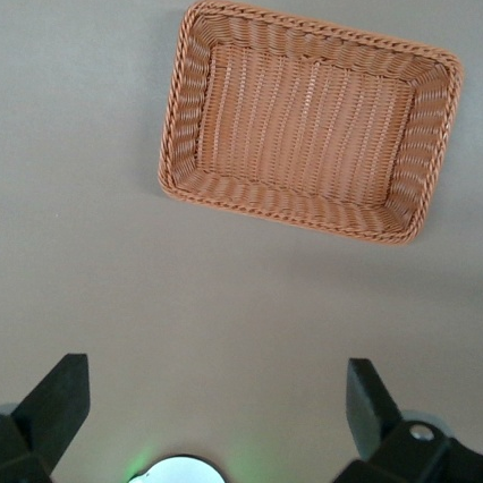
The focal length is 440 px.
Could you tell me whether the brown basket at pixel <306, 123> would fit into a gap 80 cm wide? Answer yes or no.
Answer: Yes
